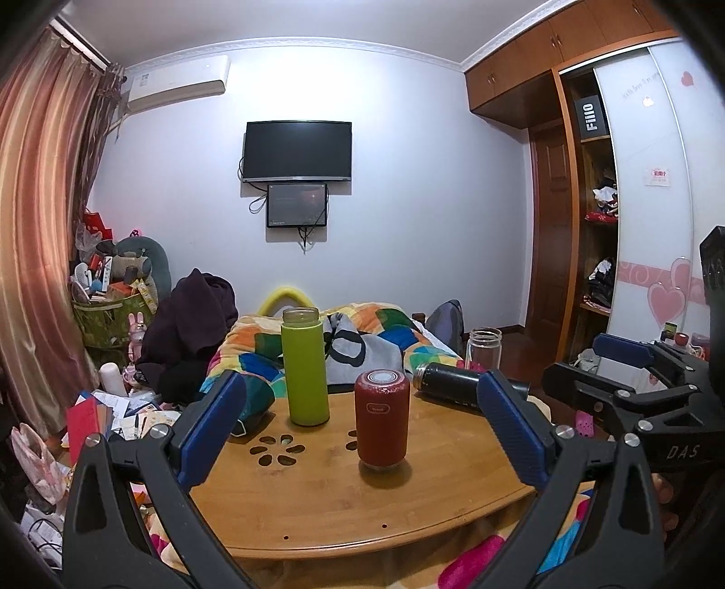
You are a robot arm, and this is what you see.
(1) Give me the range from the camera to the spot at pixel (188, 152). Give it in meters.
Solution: Its depth is about 1.515 m.
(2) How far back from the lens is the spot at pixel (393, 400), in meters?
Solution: The depth is 0.268 m.
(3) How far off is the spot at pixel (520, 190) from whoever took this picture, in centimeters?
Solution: 223.5 cm or so.
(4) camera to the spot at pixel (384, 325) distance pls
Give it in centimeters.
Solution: 111.0 cm, roughly.
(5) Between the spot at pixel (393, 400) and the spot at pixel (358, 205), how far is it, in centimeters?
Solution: The distance is about 179.2 cm.
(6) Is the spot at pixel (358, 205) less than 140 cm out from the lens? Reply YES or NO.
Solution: NO
